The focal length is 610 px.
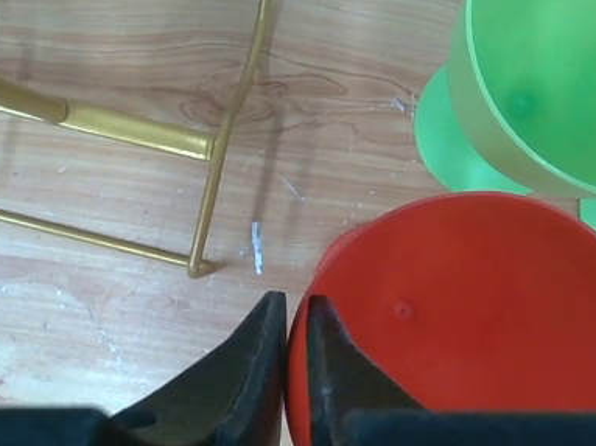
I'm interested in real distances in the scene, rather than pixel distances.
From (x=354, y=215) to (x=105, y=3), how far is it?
0.540 ft

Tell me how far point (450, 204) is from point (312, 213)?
6.18 inches

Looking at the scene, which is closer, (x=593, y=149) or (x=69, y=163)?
(x=593, y=149)

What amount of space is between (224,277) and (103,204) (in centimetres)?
7.2

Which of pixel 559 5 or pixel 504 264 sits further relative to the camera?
pixel 559 5

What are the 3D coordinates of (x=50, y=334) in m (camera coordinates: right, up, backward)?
(-0.126, -0.057, -0.312)

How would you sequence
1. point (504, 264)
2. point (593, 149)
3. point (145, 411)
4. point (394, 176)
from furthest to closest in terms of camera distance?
1. point (394, 176)
2. point (593, 149)
3. point (504, 264)
4. point (145, 411)

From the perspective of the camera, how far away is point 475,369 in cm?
16.1

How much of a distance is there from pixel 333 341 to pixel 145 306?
21.5 cm

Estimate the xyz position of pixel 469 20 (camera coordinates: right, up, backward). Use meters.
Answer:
(0.038, 0.045, -0.133)

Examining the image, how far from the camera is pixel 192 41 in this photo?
30.5cm

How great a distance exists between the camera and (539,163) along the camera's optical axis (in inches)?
5.14

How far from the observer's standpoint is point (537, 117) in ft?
0.775

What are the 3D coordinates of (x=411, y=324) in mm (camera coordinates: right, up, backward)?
(32, -28, -166)

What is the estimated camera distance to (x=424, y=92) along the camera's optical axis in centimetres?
29.3

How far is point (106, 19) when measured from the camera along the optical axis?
1.014 feet

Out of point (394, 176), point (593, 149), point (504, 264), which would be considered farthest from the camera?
point (394, 176)

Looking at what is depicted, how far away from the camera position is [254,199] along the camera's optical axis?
0.992 feet

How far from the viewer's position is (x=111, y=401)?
1.013 ft

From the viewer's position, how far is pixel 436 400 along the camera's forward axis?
0.163m

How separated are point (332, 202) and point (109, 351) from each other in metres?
0.135

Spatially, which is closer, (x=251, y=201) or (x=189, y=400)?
(x=189, y=400)
